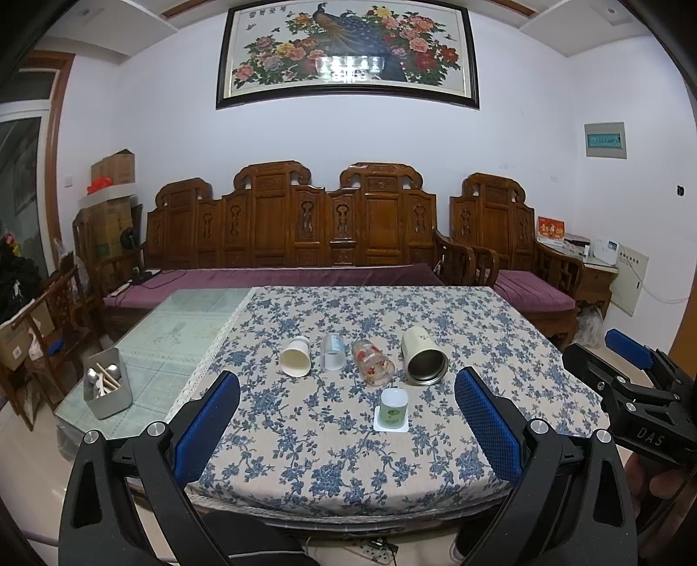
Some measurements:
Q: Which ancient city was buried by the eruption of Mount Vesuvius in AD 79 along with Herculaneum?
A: Pompeii was buried by that eruption.
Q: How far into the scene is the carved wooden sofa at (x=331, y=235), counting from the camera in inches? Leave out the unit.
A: 64.5
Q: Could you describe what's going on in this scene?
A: A table partly covered with a blue floral cloth stands in a living room, with several cups and glasses on it and black gripper arms with blue pads reaching in from the near side. Behind it are carved wooden seats with purple cushions, and a large framed picture of a peacock and flowers hangs on the white wall.
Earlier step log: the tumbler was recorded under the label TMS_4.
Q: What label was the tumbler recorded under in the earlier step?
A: The tumbler was recorded under the label TMS_4.
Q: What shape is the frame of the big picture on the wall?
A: The frame is rectangular.
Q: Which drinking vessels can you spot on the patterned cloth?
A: There are pale cups, a clear glass, a glass with a reddish pattern, and a cream tumbler with a dark inside.
